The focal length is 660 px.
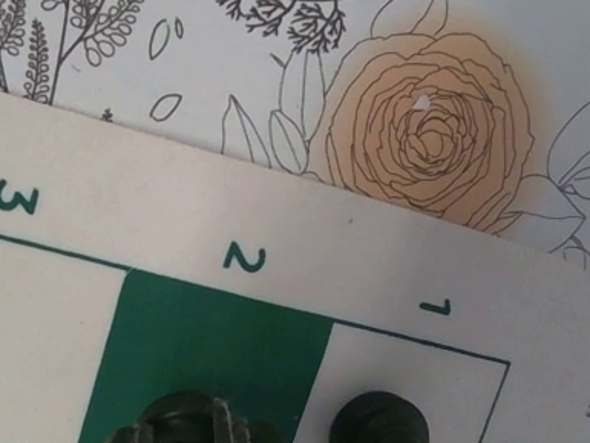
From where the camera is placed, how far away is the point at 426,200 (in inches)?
4.70

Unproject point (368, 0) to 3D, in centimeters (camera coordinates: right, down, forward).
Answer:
(1.1, -3.5, 10.9)

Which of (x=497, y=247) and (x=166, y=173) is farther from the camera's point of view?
(x=497, y=247)

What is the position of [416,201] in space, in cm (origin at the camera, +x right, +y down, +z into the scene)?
(2.0, -0.3, 11.9)

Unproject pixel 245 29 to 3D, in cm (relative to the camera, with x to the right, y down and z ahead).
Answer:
(-0.8, -3.0, 10.3)

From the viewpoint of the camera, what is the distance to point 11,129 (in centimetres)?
9.1

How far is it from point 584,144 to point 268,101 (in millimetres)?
61

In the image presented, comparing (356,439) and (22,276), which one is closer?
(22,276)

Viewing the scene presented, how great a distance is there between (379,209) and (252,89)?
0.030 metres

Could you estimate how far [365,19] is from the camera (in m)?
0.109

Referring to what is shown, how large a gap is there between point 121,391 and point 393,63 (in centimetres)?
7.0

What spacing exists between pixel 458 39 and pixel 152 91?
0.053 m

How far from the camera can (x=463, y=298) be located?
0.408 feet

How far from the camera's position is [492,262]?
4.93 inches

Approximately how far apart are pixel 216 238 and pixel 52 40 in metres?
0.039

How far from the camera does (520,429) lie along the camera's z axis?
135 millimetres

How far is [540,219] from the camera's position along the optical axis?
0.422ft

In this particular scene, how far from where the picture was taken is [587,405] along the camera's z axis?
139 millimetres

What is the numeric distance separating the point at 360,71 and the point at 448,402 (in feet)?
0.205

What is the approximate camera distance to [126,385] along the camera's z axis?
0.104 meters

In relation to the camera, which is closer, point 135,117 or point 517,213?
point 135,117
